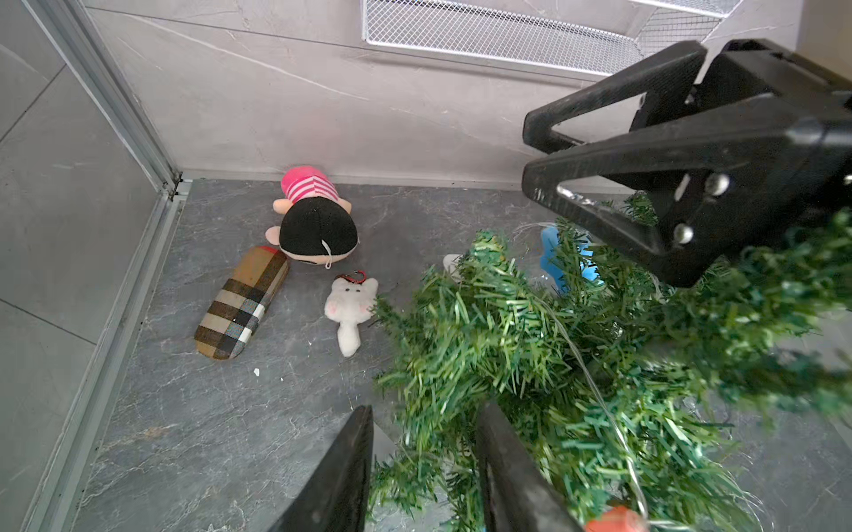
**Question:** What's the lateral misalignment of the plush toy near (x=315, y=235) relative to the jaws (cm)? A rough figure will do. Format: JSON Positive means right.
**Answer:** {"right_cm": -16}

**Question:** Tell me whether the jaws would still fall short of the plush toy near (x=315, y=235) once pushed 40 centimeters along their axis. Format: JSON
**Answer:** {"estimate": false}

